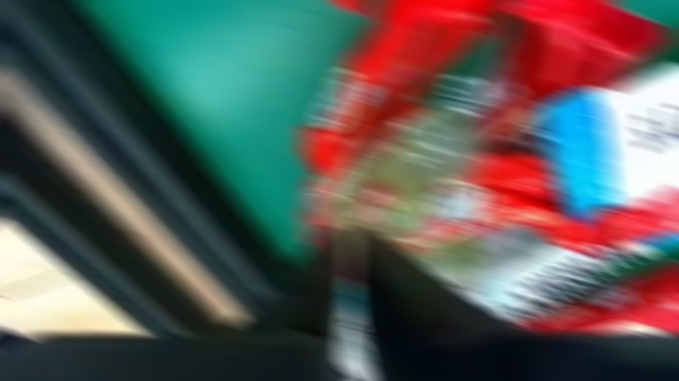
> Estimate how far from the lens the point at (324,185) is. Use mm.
119
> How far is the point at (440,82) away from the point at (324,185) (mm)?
44
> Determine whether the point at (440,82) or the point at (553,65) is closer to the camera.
point at (553,65)
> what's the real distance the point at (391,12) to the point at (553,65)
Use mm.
40
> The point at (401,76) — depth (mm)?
106
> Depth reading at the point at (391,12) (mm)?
100
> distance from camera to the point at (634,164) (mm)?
106
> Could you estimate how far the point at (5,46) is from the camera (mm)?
110
